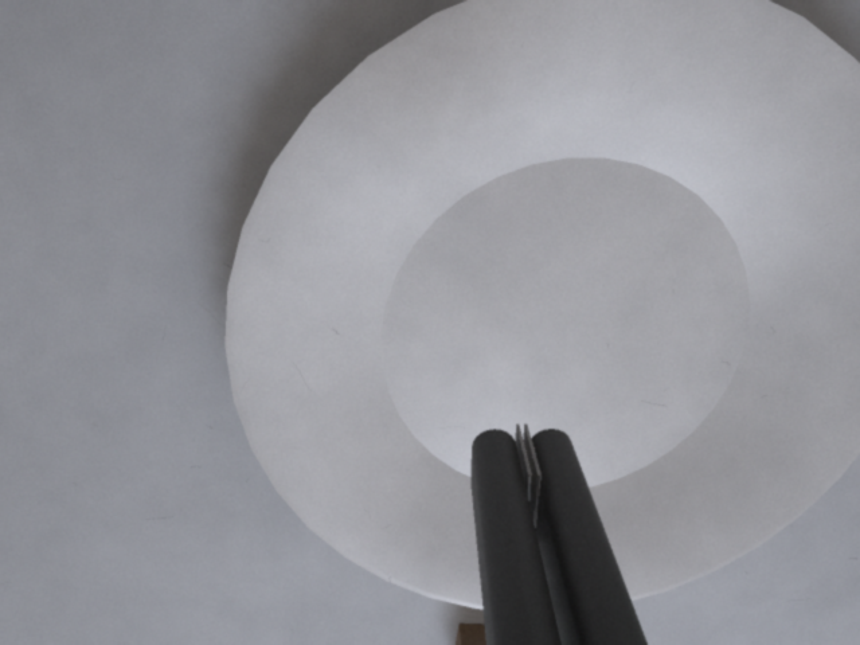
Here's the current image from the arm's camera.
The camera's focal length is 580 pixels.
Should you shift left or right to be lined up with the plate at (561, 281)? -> right
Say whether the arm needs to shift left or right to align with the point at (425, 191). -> left
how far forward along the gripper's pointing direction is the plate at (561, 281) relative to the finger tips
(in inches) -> 3.2 inches
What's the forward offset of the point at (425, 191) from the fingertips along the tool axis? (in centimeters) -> 7.6 centimeters
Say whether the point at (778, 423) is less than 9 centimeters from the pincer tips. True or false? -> false
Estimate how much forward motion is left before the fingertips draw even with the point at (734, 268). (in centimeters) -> 8.4 centimeters
